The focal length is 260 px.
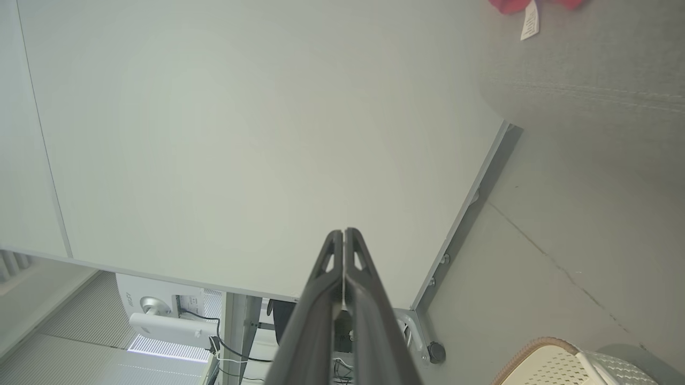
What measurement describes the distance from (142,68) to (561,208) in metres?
0.967

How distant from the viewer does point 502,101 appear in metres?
0.321

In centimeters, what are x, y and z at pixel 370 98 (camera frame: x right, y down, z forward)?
(6.8, -28.8, 64.8)

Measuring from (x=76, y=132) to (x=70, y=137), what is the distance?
2.0 cm

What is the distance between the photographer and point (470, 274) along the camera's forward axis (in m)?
0.810

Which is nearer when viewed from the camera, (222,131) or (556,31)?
(556,31)

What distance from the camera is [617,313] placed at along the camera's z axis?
0.416 m

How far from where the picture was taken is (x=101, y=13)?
0.503 m

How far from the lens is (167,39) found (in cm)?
54.9

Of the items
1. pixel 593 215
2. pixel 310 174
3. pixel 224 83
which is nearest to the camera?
pixel 593 215

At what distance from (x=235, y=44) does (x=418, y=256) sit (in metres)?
0.774

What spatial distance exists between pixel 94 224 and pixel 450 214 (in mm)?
1034

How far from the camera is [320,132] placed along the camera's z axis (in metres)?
0.678

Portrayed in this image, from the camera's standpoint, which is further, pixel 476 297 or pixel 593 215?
pixel 476 297

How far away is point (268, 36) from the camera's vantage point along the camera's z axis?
57.8 cm

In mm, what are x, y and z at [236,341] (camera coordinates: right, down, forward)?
(-481, 572, 1173)

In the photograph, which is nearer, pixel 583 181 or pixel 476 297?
pixel 583 181

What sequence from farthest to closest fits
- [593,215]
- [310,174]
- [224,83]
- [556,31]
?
[310,174] → [224,83] → [593,215] → [556,31]

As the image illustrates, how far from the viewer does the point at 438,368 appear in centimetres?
86.9

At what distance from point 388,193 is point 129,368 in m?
3.034

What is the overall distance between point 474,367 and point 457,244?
14.78 inches

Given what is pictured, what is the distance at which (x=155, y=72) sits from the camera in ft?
1.876

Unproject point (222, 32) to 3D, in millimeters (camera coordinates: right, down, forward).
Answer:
(-262, -396, 558)
